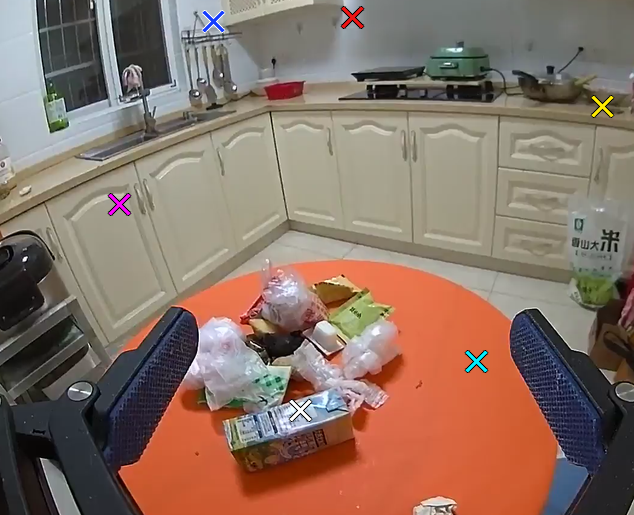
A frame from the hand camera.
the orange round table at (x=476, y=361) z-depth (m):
0.42
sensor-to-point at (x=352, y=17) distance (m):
1.95
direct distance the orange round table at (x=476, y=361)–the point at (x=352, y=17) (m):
2.22
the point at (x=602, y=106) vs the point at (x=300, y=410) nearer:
point at (x=300, y=410)
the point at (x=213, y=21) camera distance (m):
2.09
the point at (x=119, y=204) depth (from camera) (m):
1.38
